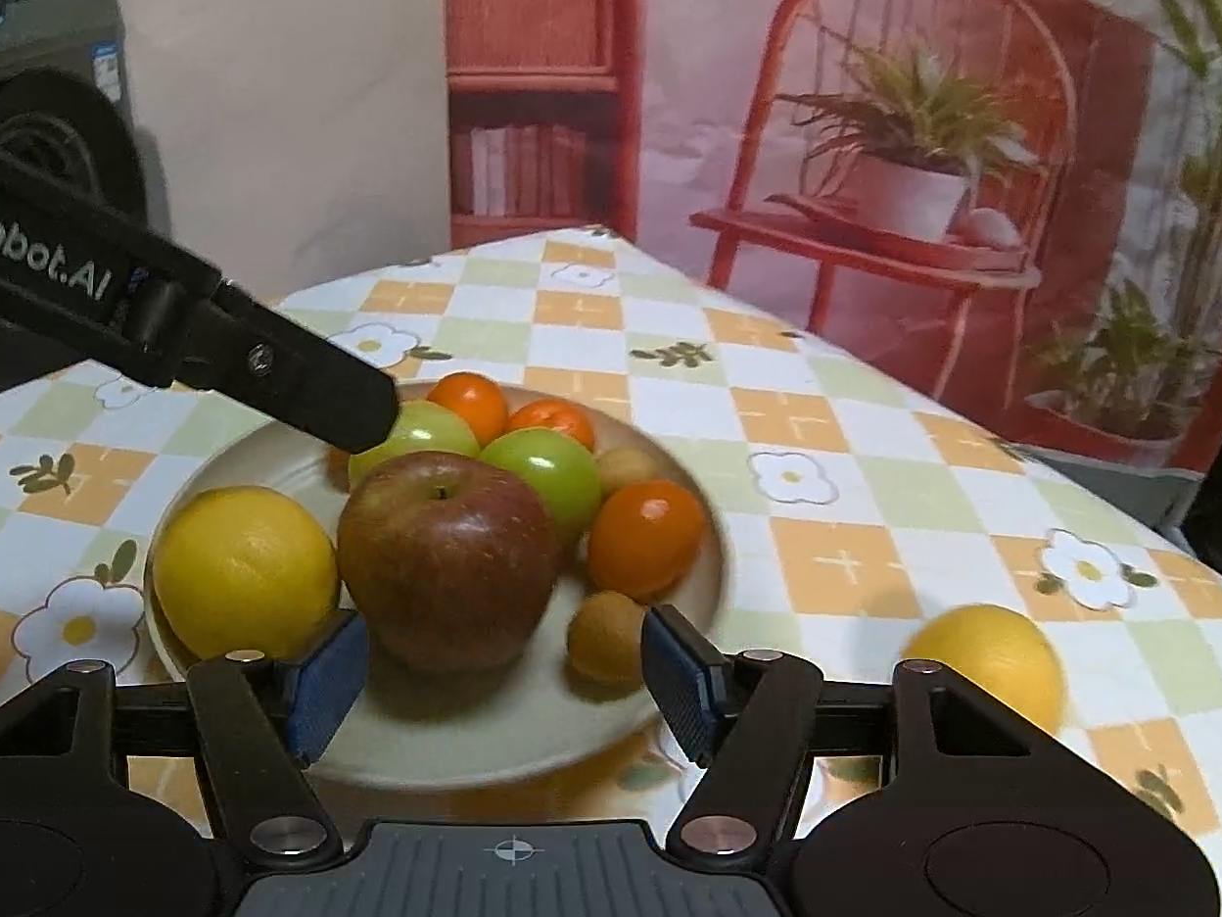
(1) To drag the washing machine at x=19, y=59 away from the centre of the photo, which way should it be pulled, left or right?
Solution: Left.
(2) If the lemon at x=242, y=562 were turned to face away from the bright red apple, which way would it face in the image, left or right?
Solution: Left.
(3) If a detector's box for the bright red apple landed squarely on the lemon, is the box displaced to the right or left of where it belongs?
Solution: Left.
